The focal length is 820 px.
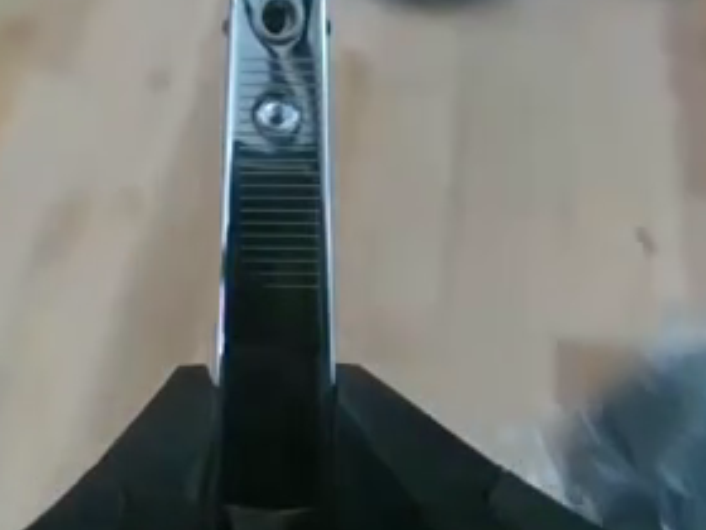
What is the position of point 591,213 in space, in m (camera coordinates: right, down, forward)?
(0.096, -0.022, 0.360)

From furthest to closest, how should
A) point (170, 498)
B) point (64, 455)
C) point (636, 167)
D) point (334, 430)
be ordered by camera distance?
point (636, 167) > point (64, 455) > point (334, 430) > point (170, 498)

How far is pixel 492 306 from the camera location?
13.16 inches

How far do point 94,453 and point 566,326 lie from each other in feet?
0.609

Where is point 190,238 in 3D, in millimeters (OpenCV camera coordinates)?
(-71, -12, 348)

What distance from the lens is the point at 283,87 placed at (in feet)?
0.348

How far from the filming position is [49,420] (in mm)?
300

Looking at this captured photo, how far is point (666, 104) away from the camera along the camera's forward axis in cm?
39.4

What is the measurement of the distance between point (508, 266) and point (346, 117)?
0.341 feet

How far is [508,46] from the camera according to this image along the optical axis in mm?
413

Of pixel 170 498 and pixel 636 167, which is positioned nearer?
pixel 170 498

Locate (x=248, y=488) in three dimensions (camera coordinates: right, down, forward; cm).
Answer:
(-1.2, 2.6, 9.4)

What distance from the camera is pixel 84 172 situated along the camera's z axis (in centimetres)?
36.6

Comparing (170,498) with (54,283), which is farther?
(54,283)

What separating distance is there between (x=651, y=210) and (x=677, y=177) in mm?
22

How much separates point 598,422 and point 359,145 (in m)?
0.155

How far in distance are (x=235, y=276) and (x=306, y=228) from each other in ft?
0.035

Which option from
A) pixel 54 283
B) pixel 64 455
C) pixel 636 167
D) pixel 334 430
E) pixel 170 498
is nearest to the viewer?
pixel 170 498

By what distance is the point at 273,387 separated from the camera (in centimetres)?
9.7

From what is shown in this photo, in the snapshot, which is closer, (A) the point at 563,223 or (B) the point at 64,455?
(B) the point at 64,455

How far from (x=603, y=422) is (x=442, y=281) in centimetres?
7.9

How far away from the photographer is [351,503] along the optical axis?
0.282 feet

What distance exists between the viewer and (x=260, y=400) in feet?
0.317
